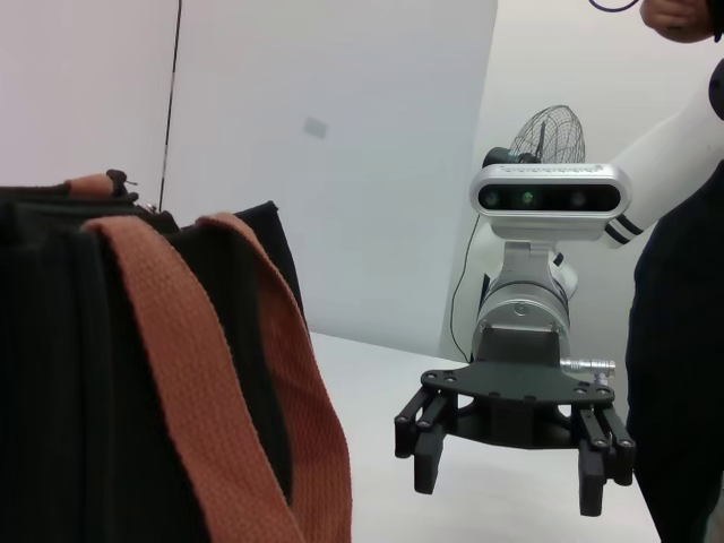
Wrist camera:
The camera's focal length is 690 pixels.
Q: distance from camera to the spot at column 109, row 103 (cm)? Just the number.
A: 75.4
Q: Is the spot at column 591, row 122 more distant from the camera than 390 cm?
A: No
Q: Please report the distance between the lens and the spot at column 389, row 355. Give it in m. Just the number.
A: 0.818
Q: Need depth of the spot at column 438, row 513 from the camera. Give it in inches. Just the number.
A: 18.5
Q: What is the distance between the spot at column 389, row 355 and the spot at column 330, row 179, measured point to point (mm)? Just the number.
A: 234
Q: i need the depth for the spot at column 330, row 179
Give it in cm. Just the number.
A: 86.9
